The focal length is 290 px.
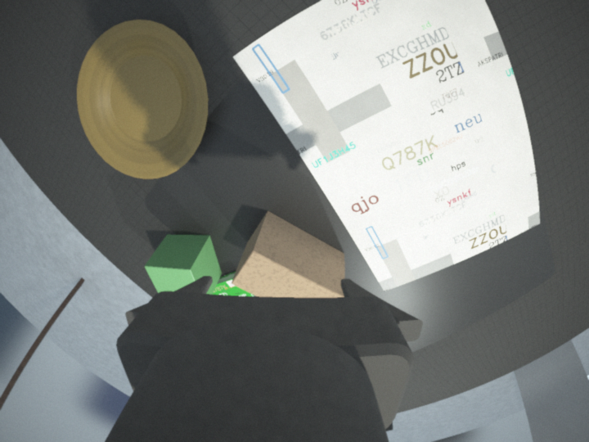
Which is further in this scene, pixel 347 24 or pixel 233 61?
pixel 233 61

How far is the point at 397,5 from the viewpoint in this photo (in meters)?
0.168

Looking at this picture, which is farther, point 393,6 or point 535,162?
point 535,162

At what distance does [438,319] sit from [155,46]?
45.6cm

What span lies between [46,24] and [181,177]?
25.7 centimetres

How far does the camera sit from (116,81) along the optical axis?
219mm

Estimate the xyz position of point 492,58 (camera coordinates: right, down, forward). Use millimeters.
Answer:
(165, -135, 174)

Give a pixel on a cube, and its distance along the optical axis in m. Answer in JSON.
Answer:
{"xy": [183, 262], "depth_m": 0.276}

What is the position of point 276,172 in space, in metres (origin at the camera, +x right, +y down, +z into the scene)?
(-0.016, -0.045, 0.262)

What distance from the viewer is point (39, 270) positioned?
70.14 inches

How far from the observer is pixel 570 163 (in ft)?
0.673

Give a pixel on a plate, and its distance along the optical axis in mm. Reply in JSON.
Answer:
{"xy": [142, 99], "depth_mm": 229}

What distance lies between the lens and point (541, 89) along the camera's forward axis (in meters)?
0.176

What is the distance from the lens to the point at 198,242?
30.3cm

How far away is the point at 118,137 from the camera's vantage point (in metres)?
0.248

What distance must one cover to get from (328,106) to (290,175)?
0.072 m

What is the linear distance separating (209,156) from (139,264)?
8.27 inches

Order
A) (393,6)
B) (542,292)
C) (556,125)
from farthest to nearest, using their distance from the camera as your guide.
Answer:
1. (542,292)
2. (556,125)
3. (393,6)

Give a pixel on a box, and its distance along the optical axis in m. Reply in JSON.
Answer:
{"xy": [289, 263], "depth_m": 0.247}

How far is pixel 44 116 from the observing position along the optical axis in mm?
248
